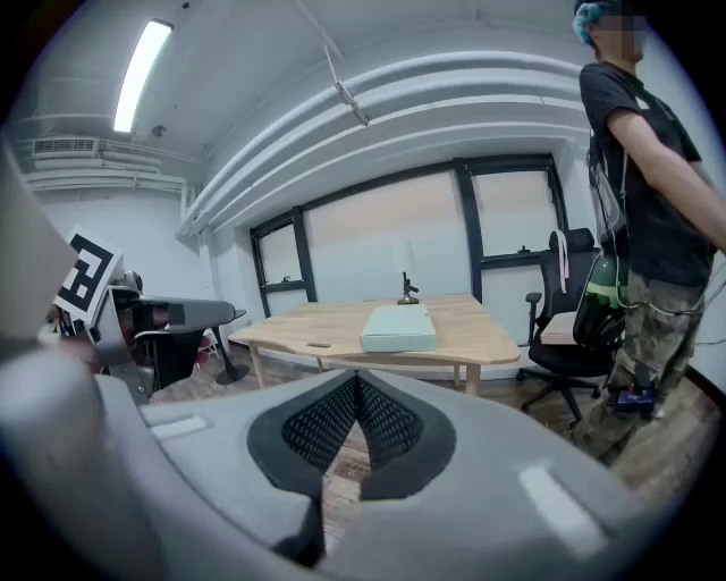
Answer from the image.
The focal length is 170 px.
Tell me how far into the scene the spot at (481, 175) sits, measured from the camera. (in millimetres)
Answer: 1079 mm
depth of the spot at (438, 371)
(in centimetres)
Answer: 128.6 cm
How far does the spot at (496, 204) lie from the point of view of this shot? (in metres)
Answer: 1.091 m
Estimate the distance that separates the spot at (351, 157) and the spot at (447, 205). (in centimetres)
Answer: 87.8 cm
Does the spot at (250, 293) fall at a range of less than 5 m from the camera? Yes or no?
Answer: yes
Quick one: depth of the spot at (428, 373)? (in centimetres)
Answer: 132.2 cm
